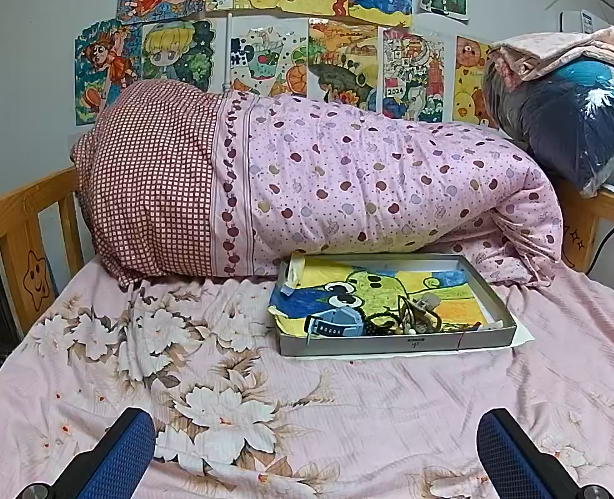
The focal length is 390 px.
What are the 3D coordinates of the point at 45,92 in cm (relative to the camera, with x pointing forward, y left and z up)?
(104.7, 91.3, 59.0)

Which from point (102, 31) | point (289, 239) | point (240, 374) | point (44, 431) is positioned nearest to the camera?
point (44, 431)

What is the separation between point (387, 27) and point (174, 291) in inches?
46.82

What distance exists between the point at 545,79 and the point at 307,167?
0.58m

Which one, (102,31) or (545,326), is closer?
(545,326)

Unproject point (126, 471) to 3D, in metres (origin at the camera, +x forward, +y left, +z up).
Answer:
(0.080, 0.048, -0.056)

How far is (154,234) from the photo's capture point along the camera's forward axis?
0.62 metres

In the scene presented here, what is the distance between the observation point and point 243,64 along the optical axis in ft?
3.88

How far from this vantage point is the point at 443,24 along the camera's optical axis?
49.25 inches

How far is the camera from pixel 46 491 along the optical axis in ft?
0.19

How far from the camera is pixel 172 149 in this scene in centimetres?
64.0

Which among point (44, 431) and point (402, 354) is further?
point (402, 354)

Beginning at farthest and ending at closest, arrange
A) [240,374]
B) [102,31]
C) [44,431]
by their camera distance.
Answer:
[102,31]
[240,374]
[44,431]

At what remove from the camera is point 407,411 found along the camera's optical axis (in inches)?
15.06

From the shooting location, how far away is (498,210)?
68.3 centimetres

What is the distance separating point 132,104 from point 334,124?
41.7 centimetres

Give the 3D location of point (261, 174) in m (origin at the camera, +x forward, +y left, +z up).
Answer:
(0.646, 0.078, 0.130)

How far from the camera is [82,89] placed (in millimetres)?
1080

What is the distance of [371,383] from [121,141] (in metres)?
0.60

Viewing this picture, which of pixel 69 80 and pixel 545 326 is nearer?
pixel 545 326

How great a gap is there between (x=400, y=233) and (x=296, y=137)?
260 mm

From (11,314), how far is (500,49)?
194.3cm

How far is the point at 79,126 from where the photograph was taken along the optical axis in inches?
44.18
